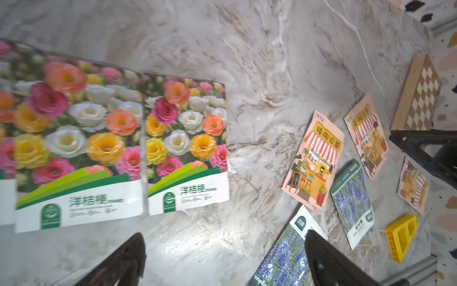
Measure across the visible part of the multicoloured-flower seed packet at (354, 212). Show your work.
Actual size ≈ 16.4 cm
Edges: (343, 170), (361, 237)
Size in the image = √((361 − 343)² + (237 − 170)²) = 69 px
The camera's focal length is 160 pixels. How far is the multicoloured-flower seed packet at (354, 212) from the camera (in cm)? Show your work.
Distance = focal length × actual size ÷ size in the image = 160 × 16.4 ÷ 69 = 38.0 cm
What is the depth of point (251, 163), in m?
0.271
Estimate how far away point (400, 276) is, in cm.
44.5
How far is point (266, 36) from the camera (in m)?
0.288
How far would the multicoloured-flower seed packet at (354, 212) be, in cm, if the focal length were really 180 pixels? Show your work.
Distance = focal length × actual size ÷ size in the image = 180 × 16.4 ÷ 69 = 42.8 cm
